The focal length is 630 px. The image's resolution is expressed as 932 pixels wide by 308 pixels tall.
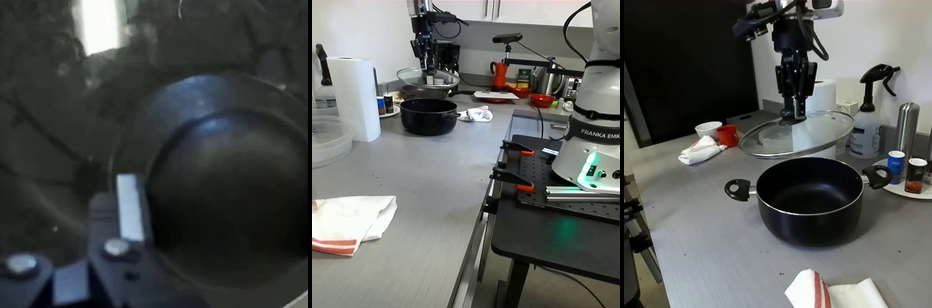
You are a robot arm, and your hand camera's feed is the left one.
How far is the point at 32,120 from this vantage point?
20.9 centimetres

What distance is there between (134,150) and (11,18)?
7.0cm

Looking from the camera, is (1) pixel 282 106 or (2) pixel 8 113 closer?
(1) pixel 282 106

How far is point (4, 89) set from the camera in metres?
0.21

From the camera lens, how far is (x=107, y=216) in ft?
0.48

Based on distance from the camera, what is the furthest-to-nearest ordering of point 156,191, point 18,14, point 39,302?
1. point 18,14
2. point 156,191
3. point 39,302

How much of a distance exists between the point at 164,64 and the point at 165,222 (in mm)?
69

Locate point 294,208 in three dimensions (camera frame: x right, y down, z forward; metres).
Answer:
(0.035, 0.014, 0.158)

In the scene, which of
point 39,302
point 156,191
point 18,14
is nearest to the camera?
point 39,302

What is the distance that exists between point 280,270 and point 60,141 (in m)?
0.09

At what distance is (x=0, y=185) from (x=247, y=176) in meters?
0.09

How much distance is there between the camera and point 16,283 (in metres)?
0.11

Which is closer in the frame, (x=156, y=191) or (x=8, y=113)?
(x=156, y=191)

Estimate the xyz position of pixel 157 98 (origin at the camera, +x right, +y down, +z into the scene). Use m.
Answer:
(0.001, -0.016, 0.177)

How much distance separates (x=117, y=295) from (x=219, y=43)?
0.12 metres

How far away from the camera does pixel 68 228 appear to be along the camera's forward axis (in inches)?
8.41

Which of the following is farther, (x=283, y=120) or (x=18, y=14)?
(x=18, y=14)

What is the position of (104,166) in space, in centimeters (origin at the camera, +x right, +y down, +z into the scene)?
(-1.7, 0.4, 21.1)

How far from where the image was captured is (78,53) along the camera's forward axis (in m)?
0.21

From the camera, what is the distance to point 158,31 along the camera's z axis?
0.678 feet

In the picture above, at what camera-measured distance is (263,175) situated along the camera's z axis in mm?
157

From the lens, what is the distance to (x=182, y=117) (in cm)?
16.6

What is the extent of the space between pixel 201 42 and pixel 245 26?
0.01 meters
